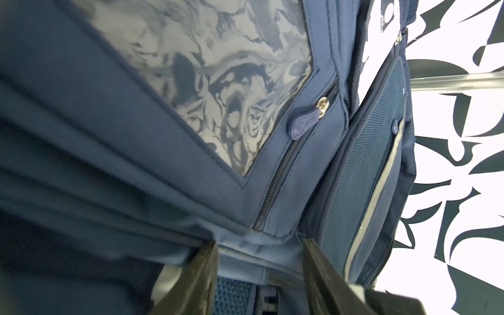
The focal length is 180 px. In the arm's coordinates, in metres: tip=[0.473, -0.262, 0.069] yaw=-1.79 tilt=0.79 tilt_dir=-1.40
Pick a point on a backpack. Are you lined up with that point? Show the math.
Backpack: at (268, 165)
Where the gripper would land if lowered straight down: (243, 242)
Gap right in the image ≈ 0.021 m
Gap up in the image ≈ 0.039 m
Image right, in the arm's axes = (cos(yaw), sin(yaw)) = (cos(-1.79), sin(-1.79)) = (-0.217, -0.976)
Image up, in the arm's axes = (-sin(yaw), cos(yaw)) = (0.976, -0.217)
Move = gap right * image right + gap up * image up = 0.021 * (-0.217, -0.976) + 0.039 * (0.976, -0.217) = (0.034, -0.029) m
Goal = tip + move = (0.473, -0.262) + (0.034, -0.029) = (0.507, -0.291) m
Length of the move = sqrt(0.034^2 + (-0.029)^2) = 0.045 m
Lined up (within 0.02 m)? 0.045 >= 0.02, so no
